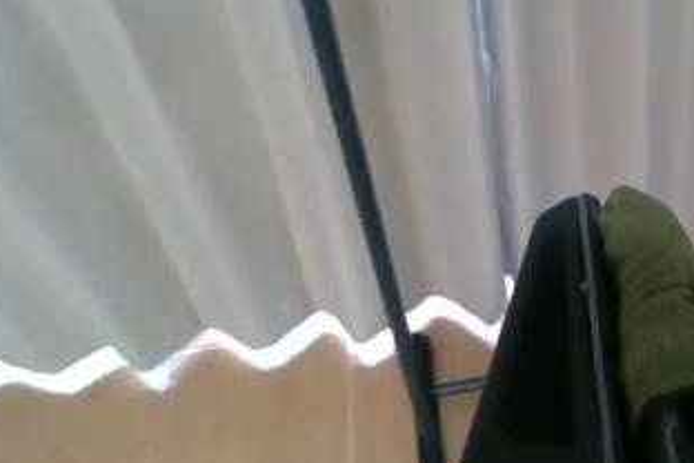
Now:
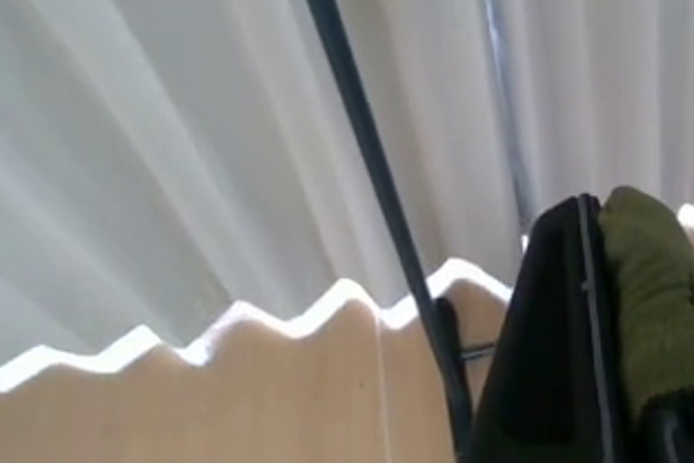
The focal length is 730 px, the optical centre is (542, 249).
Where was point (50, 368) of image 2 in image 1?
[5, 386]
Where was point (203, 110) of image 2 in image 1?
[189, 114]
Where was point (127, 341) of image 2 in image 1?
[90, 362]
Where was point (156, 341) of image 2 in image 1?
[120, 363]
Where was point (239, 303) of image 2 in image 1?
[210, 331]
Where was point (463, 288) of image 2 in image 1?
[442, 325]
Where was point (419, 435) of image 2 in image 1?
out of view
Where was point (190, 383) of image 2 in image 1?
[150, 410]
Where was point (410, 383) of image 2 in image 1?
[380, 419]
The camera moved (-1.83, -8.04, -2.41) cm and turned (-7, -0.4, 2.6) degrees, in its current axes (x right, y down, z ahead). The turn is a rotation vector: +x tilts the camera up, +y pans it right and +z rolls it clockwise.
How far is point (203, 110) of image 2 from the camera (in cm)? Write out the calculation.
Match in image 1: (189, 114)
Lens distortion: small
Without the rotation = (189, 114) rotated by (7, 0.4, -2.6) degrees = (177, 37)
Parallax in y = 37 - 110 = -73 px
Pixels from centre = 37 - 249 = -212 px
Depth = (focal length * move down - pixels from centre * move ahead) / parallax = (730 * (-8.04) - (-212) * (-2.41)) / (-73) = (-5869.2 - 510.92) / (-73) = -6380.12 / (-73) = 87.4 cm
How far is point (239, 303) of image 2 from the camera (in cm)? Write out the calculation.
Match in image 1: (210, 331)
Lens distortion: small
Without the rotation = (210, 331) rotated by (7, 0.4, -2.6) degrees = (221, 256)
Parallax in y = 256 - 303 = -47 px
Pixels from centre = 256 - 249 = 7 px
Depth = (focal length * move down - pixels from centre * move ahead) / parallax = (730 * (-8.04) - 7 * (-2.41)) / (-47) = (-5869.2 - (-16.87)) / (-47) = -5852.33 / (-47) = 124.5 cm
